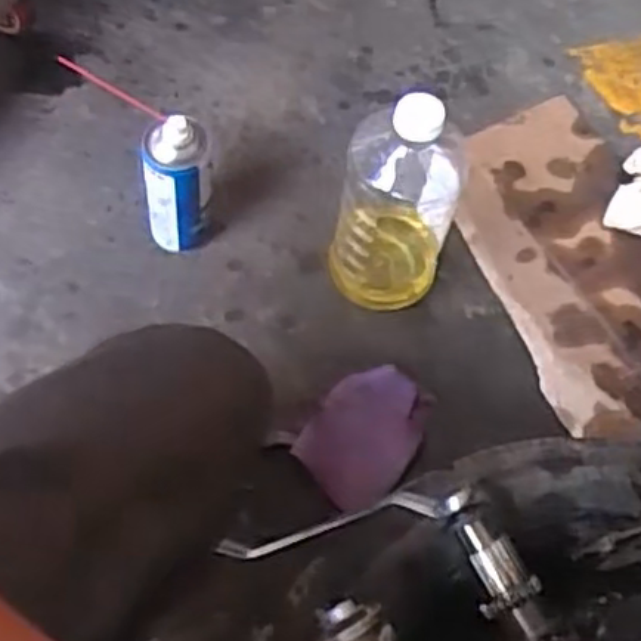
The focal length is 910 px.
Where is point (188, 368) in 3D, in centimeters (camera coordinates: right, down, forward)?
(-9.3, 3.2, 64.0)

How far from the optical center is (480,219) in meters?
1.02

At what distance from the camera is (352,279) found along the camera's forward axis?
93.8 centimetres

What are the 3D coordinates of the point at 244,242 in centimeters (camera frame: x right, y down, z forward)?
(-8.3, -8.5, 97.9)

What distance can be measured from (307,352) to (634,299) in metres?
0.36

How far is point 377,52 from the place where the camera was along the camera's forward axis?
3.678 ft

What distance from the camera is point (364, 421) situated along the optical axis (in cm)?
89.8

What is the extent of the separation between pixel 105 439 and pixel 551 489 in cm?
36.9

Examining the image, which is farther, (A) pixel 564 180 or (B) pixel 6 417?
(A) pixel 564 180

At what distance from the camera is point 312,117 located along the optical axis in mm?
1072

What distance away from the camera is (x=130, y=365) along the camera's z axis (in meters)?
0.64

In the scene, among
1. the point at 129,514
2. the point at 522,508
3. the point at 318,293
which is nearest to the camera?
the point at 129,514

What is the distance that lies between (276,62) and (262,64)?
0.02m

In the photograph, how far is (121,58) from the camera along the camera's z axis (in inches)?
43.00

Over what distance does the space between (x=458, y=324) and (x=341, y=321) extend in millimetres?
124

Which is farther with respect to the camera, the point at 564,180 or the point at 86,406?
the point at 564,180

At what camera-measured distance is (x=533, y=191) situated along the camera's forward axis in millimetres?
1047

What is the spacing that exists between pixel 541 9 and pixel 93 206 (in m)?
0.66

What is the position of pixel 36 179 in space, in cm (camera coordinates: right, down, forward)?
(-32.1, -15.9, 100.1)

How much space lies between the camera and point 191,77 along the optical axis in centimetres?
108.5

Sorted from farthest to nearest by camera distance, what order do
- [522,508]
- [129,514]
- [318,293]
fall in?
1. [318,293]
2. [522,508]
3. [129,514]

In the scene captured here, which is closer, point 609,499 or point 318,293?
point 609,499

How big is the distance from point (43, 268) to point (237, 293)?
0.21m
